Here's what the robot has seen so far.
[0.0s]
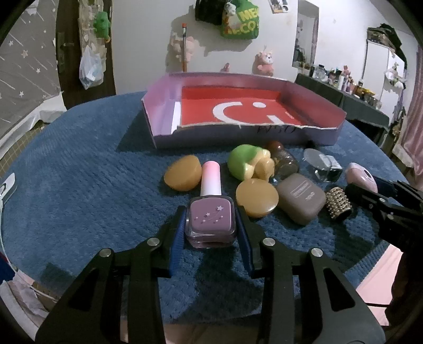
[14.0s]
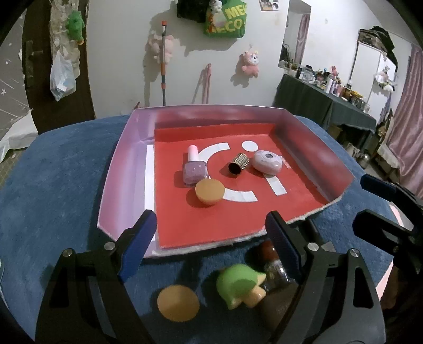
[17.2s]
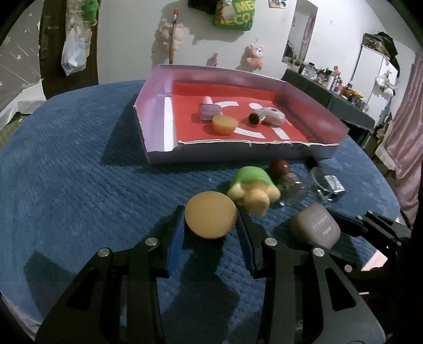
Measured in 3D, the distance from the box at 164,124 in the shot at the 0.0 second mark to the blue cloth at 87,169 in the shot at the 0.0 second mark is 14.2 centimeters.
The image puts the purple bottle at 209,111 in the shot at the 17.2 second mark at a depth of 24.3 centimeters.
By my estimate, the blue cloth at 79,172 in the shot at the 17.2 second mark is 14.4 centimeters from the camera.
